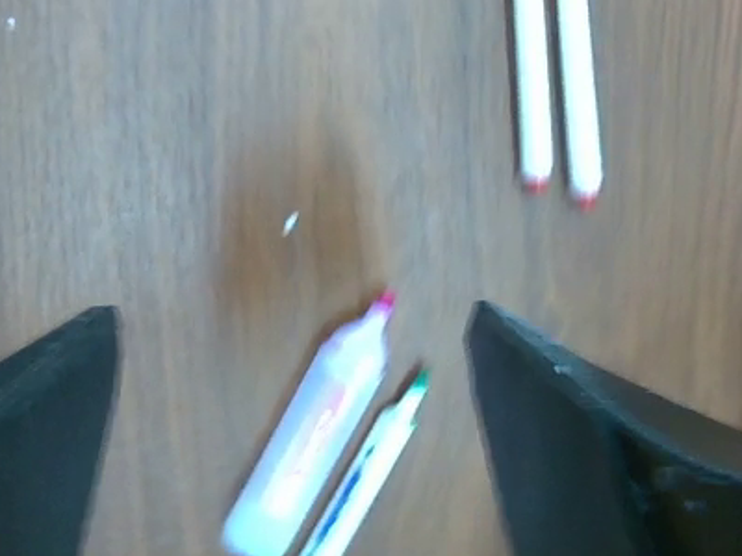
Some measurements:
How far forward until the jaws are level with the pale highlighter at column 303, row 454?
1.8 cm
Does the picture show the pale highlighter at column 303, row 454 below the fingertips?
yes
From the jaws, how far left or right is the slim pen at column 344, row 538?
right by 1.7 cm
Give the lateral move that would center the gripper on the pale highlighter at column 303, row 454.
right by 0.3 cm
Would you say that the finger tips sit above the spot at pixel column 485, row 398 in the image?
yes
